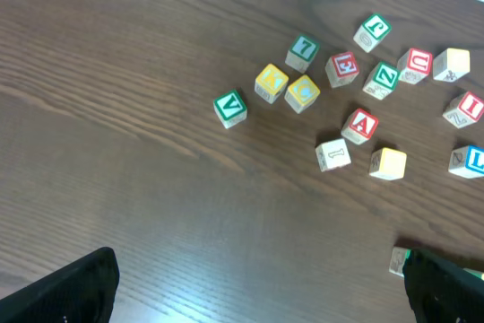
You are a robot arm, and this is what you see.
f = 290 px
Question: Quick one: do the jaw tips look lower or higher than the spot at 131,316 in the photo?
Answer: Higher

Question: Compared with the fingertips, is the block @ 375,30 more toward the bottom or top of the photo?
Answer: Top

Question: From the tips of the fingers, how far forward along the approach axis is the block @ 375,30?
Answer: Approximately 33.7 cm

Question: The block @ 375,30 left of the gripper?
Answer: No

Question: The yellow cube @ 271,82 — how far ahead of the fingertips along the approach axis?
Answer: Approximately 28.5 cm

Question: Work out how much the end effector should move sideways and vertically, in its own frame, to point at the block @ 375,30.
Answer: 14.9 cm right, 6.0 cm up

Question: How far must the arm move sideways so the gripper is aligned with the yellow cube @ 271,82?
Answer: 1.5 cm right

